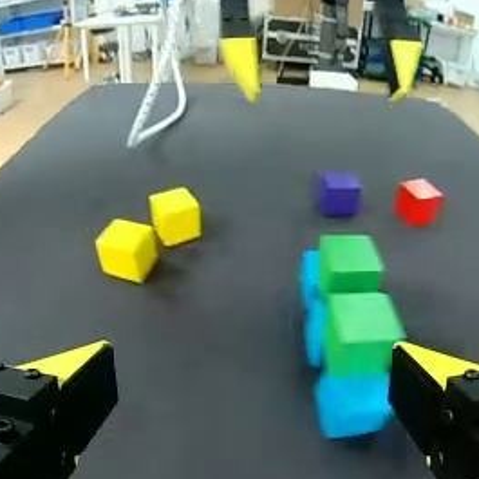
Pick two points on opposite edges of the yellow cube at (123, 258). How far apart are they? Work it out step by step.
True span ≈ 4.0 cm
Endpoints: (119, 278), (133, 223)
Apparent span = sqrt((133 - 119)^2 + (278 - 223)^2) = 57 px
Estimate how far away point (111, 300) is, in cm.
24.0
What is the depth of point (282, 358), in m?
0.214
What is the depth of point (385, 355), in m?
0.165
